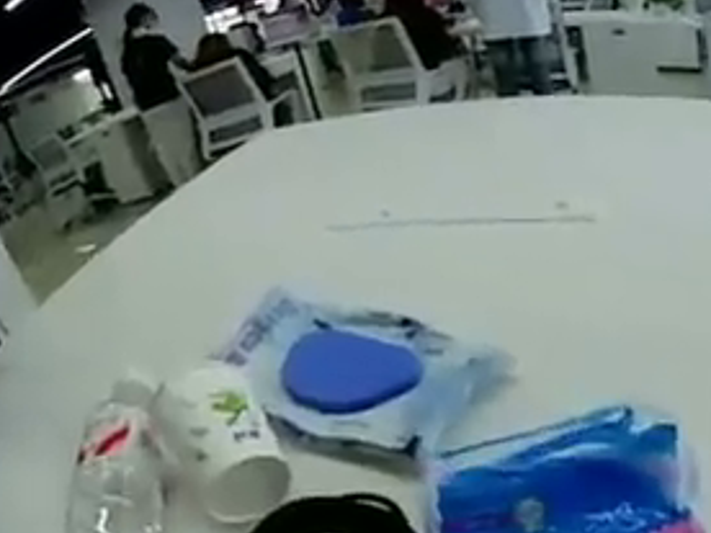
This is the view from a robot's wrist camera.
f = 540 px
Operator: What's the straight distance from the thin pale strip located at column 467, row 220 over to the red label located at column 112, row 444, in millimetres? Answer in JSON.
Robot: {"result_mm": 414}
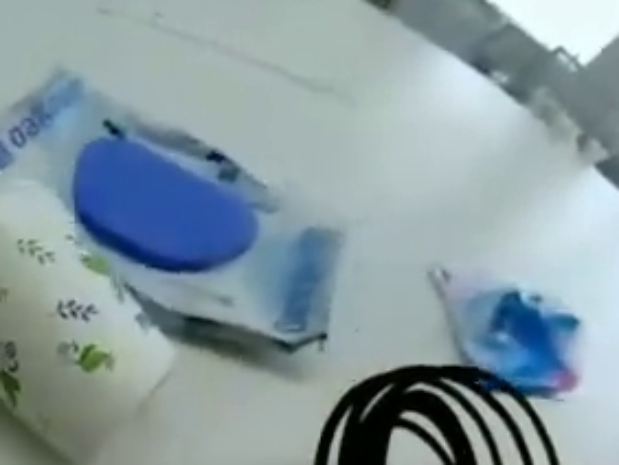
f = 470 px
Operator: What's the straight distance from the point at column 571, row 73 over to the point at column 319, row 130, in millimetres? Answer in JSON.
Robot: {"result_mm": 2320}
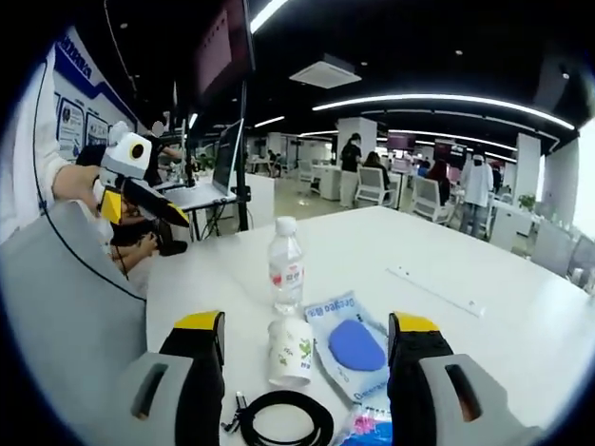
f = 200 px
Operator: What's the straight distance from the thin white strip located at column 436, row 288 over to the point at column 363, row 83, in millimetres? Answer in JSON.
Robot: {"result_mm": 4366}
